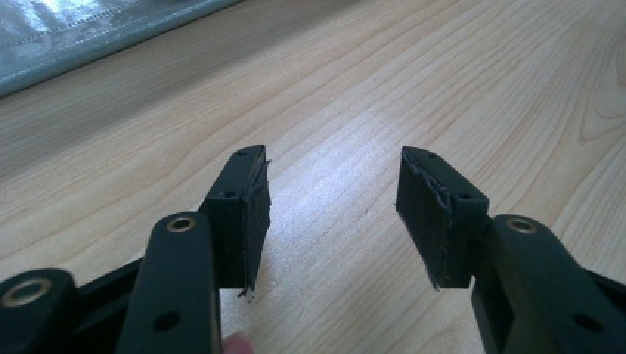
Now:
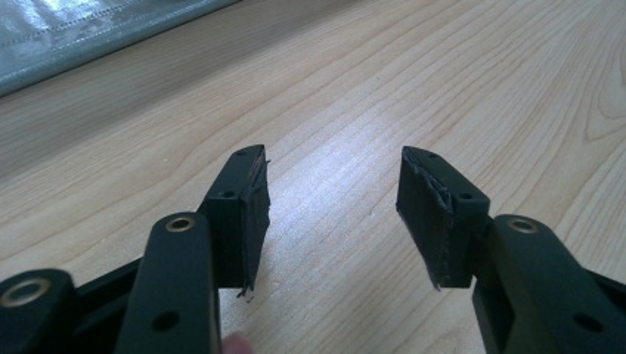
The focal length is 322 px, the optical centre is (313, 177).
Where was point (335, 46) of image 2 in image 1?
[333, 47]
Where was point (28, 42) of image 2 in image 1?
[28, 43]
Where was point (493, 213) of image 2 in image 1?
[491, 212]
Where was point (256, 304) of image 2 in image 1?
[254, 303]
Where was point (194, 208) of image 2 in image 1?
[193, 208]
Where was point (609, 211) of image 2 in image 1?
[604, 210]
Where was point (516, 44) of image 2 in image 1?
[512, 45]
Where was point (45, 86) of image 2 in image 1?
[44, 87]
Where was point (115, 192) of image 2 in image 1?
[114, 192]
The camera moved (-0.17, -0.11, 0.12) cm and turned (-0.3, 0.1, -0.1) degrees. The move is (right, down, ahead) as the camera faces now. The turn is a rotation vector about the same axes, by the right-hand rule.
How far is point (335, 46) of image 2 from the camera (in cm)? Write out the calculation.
In image 1: (333, 47)
Lens distortion: small
Without the rotation = (333, 47) rotated by (0.3, -0.1, 0.1) degrees = (333, 45)
Parallax in x = 333 - 335 = -2 px, too small to triangulate
Estimated depth ≈ 19.1 cm
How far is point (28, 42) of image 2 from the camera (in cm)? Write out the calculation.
In image 1: (28, 43)
Lens distortion: small
Without the rotation = (28, 43) rotated by (0.3, -0.1, 0.1) degrees = (27, 40)
Parallax in y = 40 - 42 = -2 px, too small to triangulate
Estimated depth ≈ 15.9 cm
